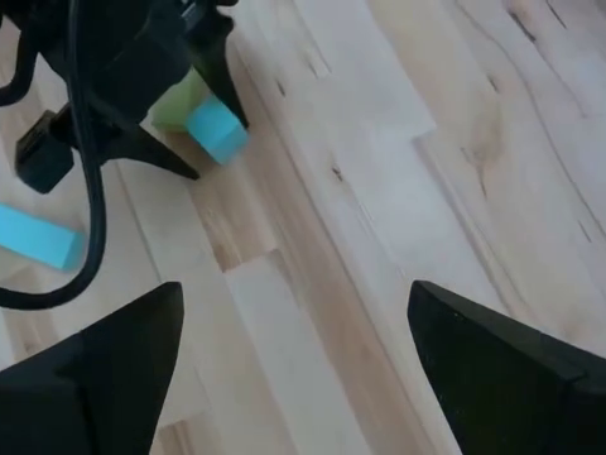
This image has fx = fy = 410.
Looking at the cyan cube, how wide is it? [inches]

1.5

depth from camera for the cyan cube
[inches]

10.8

